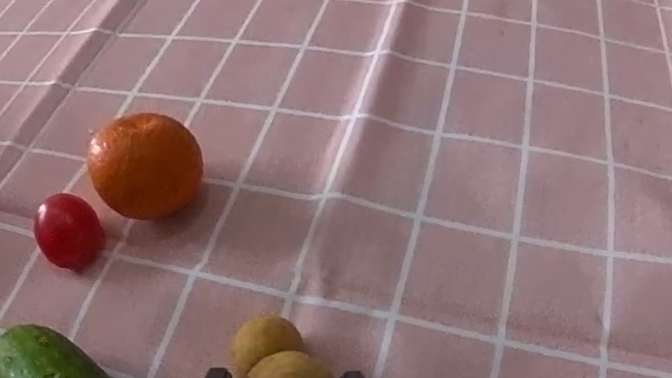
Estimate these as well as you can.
Prompt: If a horizontal line swept down the image from its top edge, which would it touch first, the orange round fruit at column 143, row 164 or the small yellowish-brown fruit at column 271, row 333?
A. the orange round fruit B. the small yellowish-brown fruit
Response: A. the orange round fruit

Prompt: If a robot mixed up left and right and fetched what it thought was the right one of the cucumber at column 43, row 377 and the small yellowish-brown fruit at column 271, row 333 in this image, which would it bring, the small yellowish-brown fruit at column 271, row 333 or the cucumber at column 43, row 377?
A. the small yellowish-brown fruit B. the cucumber
Response: B. the cucumber

Prompt: If objects were handed over in order from the top of the image to the bottom, which of the orange round fruit at column 143, row 164 or the small yellowish-brown fruit at column 271, row 333 would be handed over first?
A. the orange round fruit B. the small yellowish-brown fruit
Response: A. the orange round fruit

Prompt: If you stood facing the lens, would the small yellowish-brown fruit at column 271, row 333 be on your right compared to the cucumber at column 43, row 377?
A. no B. yes
Response: A. no

Prompt: Which way should the orange round fruit at column 143, row 164 be pushed to move it toward the nearest side edge of the photo, left or right?
A. left B. right
Response: A. left

